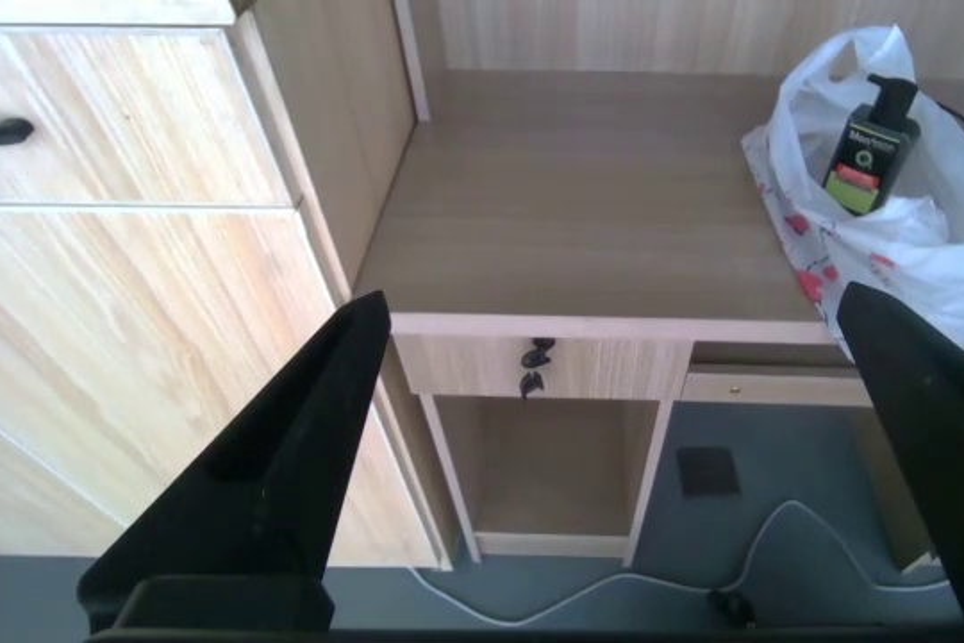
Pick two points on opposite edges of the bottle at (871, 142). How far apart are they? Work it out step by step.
Actual span ≈ 5.8 cm
Edge pixels: (845, 130), (904, 158)
Span in the image = √((904 − 845)² + (158 − 130)²) = 65 px
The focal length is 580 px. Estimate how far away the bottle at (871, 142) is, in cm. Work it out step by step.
Depth = focal length × actual span / span in the image = 580 × 5.8 / 65 = 51.8 cm
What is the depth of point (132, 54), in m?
0.329
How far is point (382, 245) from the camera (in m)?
0.536
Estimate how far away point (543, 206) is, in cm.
57.4
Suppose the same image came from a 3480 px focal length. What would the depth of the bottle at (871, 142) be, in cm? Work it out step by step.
Depth = focal length × actual span / span in the image = 3480 × 5.8 / 65 = 310.5 cm
